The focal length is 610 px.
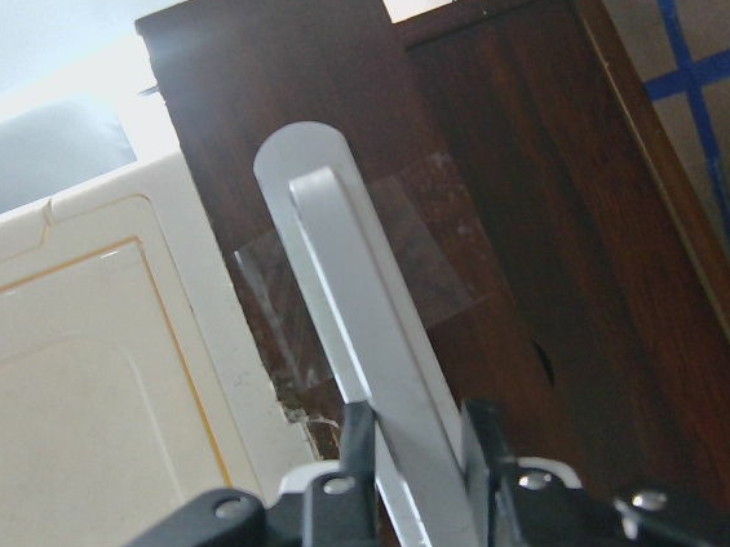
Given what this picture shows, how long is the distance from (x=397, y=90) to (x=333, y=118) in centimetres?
2.2

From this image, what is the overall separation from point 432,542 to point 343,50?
0.15 meters

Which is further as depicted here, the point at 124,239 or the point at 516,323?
the point at 124,239

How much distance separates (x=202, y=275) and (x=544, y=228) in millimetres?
159

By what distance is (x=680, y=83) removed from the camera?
255 mm

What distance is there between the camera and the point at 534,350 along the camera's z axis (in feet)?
0.61

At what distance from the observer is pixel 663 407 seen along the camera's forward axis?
26.7 cm

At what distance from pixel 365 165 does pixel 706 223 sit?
0.579 feet

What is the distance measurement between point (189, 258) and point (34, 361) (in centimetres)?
8.4

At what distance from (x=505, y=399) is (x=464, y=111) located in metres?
0.15

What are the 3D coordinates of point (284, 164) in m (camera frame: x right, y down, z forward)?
(-0.023, -0.032, 0.176)

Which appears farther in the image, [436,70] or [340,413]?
[436,70]

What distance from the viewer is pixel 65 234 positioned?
0.28 metres

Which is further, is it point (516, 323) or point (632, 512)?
point (516, 323)

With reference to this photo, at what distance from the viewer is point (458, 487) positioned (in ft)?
0.48

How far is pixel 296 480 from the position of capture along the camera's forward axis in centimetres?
13.0

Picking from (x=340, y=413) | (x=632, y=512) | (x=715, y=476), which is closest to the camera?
(x=632, y=512)

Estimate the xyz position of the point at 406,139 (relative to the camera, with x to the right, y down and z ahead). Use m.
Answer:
(0.013, -0.043, 0.192)

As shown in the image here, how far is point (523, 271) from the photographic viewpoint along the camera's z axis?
273mm

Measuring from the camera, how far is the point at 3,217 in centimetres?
28.7

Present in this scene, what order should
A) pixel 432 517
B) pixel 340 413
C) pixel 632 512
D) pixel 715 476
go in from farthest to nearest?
pixel 715 476 → pixel 340 413 → pixel 432 517 → pixel 632 512

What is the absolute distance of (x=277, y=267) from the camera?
0.19 m

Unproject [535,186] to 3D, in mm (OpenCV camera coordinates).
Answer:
(79, -40, 277)
